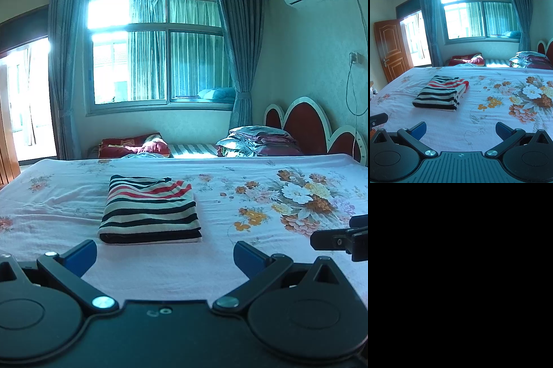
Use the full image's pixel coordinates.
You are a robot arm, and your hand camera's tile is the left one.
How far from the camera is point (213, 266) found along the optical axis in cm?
38.0

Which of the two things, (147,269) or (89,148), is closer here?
(147,269)

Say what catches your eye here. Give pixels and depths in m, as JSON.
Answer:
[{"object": "bed", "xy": [228, 269], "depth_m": 0.376}]

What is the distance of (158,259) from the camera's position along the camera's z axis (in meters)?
0.391

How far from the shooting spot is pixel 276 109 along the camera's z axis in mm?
2070

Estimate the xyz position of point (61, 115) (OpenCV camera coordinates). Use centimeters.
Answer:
(-123.0, -71.6, 180.5)

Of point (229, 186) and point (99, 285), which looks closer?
point (99, 285)

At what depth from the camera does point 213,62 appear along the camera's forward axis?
7.002 ft

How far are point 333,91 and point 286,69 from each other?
711mm

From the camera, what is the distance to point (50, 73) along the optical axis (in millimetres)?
1605

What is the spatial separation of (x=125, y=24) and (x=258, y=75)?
5.264 ft

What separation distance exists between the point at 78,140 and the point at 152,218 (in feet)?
6.476

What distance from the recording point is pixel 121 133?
216.3 centimetres

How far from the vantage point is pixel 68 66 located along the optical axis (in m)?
1.628

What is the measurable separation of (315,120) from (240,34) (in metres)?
1.252

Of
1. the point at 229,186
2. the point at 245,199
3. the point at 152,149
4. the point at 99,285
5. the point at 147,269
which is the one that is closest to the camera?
the point at 99,285

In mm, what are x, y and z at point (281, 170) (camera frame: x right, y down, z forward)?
(428, -59, 858)

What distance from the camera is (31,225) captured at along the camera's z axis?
1.417 ft
